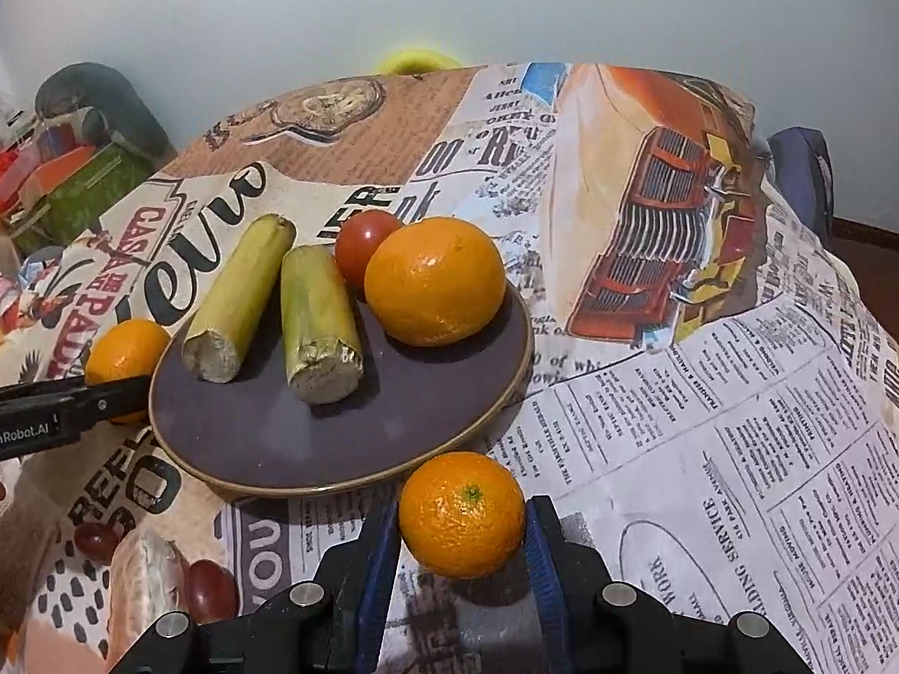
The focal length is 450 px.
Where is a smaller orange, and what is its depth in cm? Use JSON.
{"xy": [461, 514], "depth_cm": 10.8}
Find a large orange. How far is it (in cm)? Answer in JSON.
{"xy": [433, 282], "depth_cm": 18.9}
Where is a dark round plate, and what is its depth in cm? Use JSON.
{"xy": [324, 428], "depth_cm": 19.0}
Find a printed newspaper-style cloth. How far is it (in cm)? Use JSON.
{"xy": [726, 428], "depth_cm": 16.7}
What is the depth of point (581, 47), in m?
0.877
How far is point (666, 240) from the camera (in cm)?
24.9
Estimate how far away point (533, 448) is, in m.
0.179
